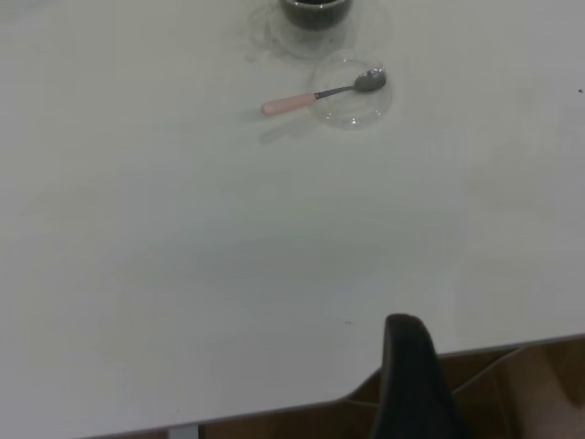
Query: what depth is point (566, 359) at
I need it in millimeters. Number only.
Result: 1181
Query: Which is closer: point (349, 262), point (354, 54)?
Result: point (349, 262)
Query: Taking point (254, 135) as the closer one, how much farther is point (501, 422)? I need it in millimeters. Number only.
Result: 573
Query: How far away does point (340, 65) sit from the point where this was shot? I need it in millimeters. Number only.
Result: 585
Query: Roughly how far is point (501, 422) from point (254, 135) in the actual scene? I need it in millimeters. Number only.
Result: 871
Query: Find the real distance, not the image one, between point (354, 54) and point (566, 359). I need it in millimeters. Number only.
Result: 900
